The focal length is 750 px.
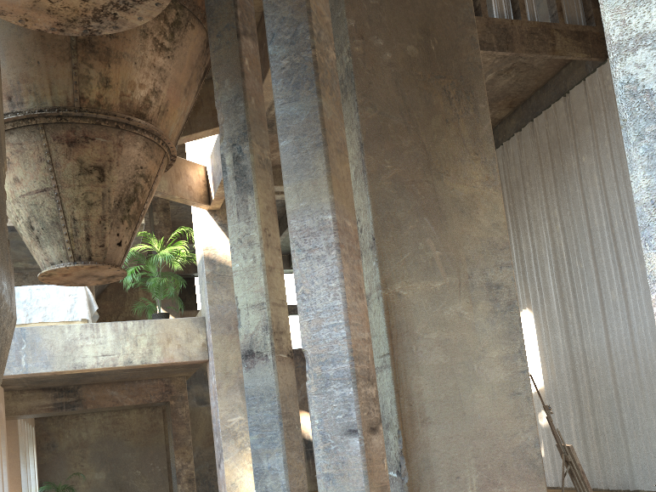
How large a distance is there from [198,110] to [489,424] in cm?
587

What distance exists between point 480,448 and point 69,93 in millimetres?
4635

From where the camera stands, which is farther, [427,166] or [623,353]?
[623,353]

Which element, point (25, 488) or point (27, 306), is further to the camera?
point (25, 488)

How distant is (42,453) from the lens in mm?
25365

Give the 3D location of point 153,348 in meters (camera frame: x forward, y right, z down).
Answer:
(11.75, -2.75, 1.62)

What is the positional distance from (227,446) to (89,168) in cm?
572

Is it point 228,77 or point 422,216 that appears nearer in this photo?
point 422,216

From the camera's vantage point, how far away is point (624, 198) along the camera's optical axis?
1491 cm

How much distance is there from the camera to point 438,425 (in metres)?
5.06

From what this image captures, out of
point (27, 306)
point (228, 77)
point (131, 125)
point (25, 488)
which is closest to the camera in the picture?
point (228, 77)

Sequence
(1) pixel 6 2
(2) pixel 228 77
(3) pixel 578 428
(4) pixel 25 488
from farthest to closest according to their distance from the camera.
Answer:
(4) pixel 25 488 → (3) pixel 578 428 → (2) pixel 228 77 → (1) pixel 6 2

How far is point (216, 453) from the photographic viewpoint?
38.6ft

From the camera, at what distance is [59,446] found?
2557 centimetres

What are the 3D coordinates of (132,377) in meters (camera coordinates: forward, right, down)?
(17.56, -4.61, 3.11)

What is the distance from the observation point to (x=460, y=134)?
18.9 feet

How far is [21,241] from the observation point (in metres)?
14.2

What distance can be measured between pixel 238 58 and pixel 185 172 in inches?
211

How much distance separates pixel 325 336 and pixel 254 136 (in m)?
2.70

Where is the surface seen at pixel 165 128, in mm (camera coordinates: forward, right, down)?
(7555, -1585, -1127)

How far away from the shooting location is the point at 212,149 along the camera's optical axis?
12569 millimetres

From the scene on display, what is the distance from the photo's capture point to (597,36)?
15751mm

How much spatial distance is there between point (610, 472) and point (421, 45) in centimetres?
1239
